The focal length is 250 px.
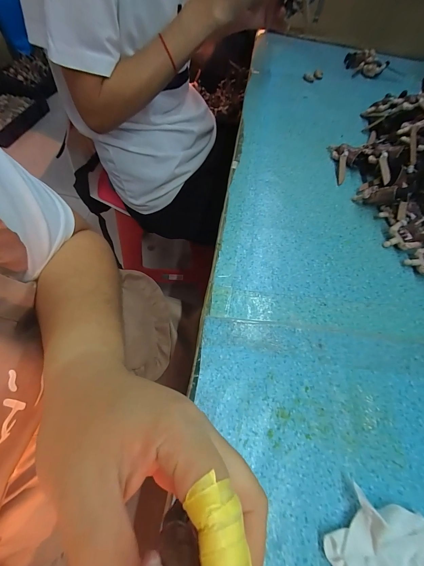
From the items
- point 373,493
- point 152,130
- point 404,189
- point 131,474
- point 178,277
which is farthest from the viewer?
point 178,277

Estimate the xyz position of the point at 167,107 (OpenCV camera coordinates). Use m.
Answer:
(-0.083, -0.325, 0.466)

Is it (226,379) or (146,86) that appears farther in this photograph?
(146,86)

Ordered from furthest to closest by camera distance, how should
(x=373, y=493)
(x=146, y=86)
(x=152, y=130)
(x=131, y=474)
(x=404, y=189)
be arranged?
(x=152, y=130) > (x=146, y=86) > (x=404, y=189) > (x=373, y=493) > (x=131, y=474)

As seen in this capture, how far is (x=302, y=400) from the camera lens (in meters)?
0.216

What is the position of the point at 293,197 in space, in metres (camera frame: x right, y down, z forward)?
(0.110, -0.114, 0.337)

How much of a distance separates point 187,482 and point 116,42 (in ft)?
1.581

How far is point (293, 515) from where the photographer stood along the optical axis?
179 mm

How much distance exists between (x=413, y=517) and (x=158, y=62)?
556mm

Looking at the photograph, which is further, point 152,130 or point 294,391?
point 152,130

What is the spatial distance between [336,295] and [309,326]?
5.2 centimetres

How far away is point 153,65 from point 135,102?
0.176 ft

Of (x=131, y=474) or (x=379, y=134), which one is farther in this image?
(x=379, y=134)

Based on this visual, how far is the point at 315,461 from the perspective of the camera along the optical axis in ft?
0.641

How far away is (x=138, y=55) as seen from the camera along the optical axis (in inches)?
14.21

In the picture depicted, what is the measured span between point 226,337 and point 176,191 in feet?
1.287

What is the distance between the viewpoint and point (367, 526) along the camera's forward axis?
171 millimetres

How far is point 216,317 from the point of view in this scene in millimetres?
246

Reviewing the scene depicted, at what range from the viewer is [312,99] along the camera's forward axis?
0.460 metres

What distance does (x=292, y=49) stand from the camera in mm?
547

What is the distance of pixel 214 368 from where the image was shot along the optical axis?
0.736 ft

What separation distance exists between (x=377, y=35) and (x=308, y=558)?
884mm

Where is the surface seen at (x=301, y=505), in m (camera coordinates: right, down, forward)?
(0.065, 0.160, 0.182)
